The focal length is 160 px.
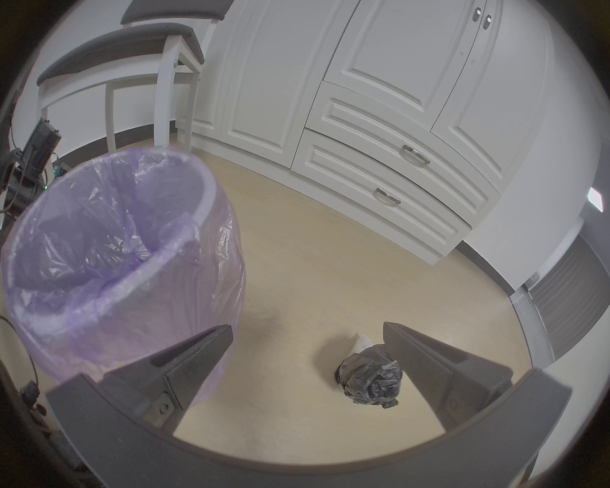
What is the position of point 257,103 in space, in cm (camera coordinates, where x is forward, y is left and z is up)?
(51.9, 18.9, 56.4)

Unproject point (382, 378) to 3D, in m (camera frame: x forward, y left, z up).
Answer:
(0.145, -0.088, -0.153)

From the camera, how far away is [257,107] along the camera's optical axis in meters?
0.530

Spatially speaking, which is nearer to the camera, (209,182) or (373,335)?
(209,182)

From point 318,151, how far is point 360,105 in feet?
0.734

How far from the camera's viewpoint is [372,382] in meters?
0.146

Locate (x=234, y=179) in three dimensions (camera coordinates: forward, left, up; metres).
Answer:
(0.622, 0.292, 0.269)

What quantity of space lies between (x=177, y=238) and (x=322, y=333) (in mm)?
319

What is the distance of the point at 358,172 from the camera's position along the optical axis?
0.570m

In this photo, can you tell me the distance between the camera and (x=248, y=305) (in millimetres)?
307

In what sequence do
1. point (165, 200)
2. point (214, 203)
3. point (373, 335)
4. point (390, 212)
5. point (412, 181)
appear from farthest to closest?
point (390, 212) > point (412, 181) > point (373, 335) > point (165, 200) > point (214, 203)

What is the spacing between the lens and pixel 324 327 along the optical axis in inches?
12.81

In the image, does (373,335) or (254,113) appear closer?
(373,335)

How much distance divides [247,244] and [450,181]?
70.9cm

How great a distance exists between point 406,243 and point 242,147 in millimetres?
863

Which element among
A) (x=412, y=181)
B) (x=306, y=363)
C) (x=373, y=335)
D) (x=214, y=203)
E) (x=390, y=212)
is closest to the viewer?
(x=214, y=203)

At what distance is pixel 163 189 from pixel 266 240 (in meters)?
0.310

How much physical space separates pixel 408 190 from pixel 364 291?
0.408m

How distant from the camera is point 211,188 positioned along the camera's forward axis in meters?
0.126

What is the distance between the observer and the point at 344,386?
18.8 cm

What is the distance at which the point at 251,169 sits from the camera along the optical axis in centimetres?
72.2

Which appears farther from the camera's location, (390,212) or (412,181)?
(390,212)

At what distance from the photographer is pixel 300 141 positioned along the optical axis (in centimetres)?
57.1
